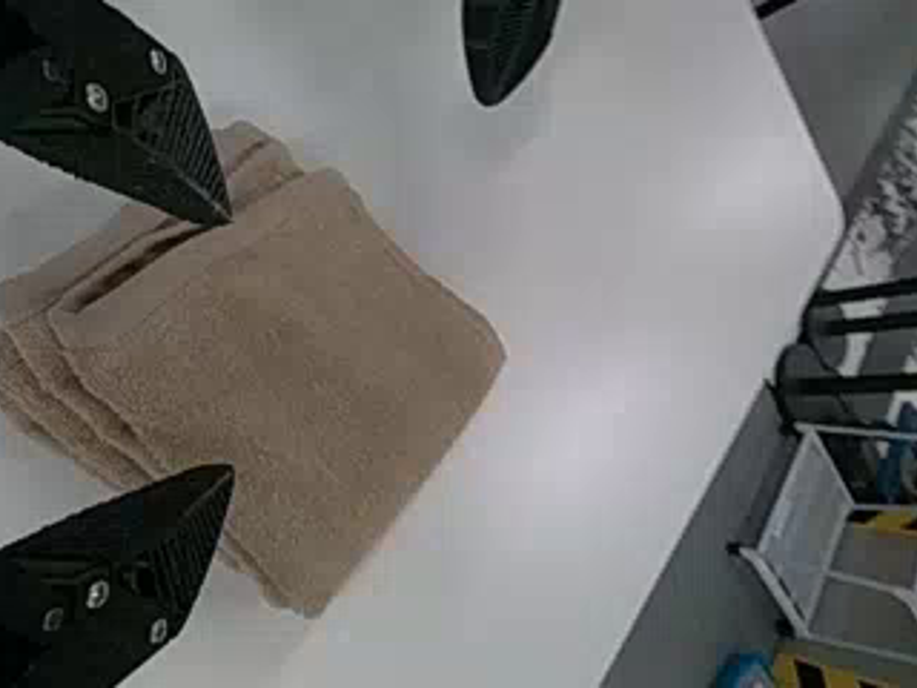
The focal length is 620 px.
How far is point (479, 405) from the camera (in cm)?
39.2
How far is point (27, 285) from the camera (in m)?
0.263
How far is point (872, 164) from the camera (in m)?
2.881
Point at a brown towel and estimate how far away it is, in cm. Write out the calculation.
Position in the image: (285, 359)
Edge pixels: (176, 247), (414, 491)
Size in pixels = sqrt((414 - 176)^2 + (491 - 247)^2) = 341 px
Real size ≈ 17.9 cm
Depth = focal length * real size / size in pixels = 620 * 17.9 / 341 = 32.5 cm
